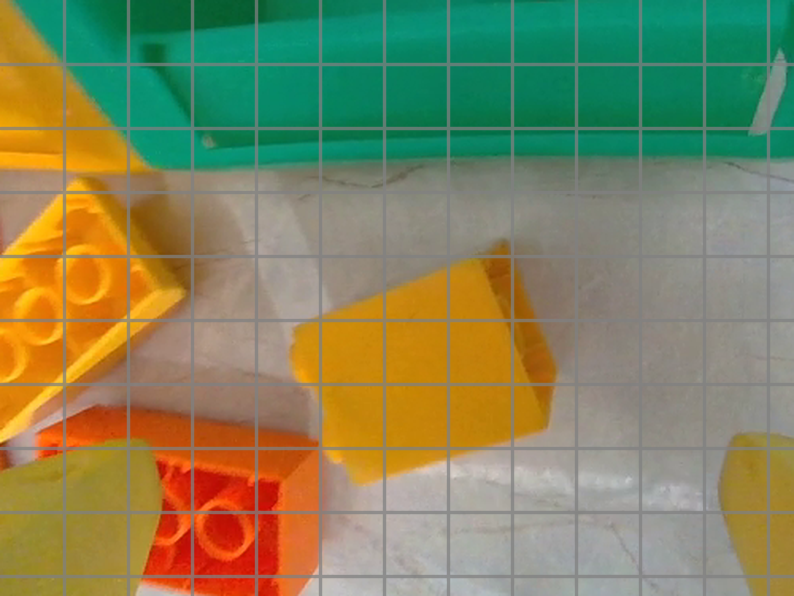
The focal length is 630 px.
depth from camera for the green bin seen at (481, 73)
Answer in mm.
89 millimetres
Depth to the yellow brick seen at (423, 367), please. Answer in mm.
108 millimetres
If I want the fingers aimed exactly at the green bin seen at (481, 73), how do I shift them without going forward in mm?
right by 6 millimetres, up by 54 millimetres
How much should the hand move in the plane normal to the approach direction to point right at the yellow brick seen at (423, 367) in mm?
left by 2 millimetres, up by 4 millimetres
